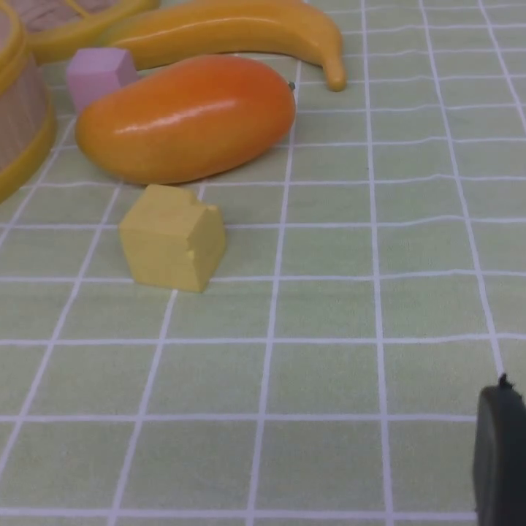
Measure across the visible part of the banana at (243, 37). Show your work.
Real span ≈ 17.1 cm
Opposite edges: (116, 23), (342, 48)
Span in the image = √((342 - 116)² + (48 - 23)²) = 227 px
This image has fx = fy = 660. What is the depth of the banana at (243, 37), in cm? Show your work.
Distance from the camera = focal length · real span / span in the image = 660 · 17.1 / 227 = 49.7 cm
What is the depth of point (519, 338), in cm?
28.6
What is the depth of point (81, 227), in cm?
35.9
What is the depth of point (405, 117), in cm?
42.5
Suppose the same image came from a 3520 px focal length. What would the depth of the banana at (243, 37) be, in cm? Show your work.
Distance from the camera = focal length · real span / span in the image = 3520 · 17.1 / 227 = 265.2 cm
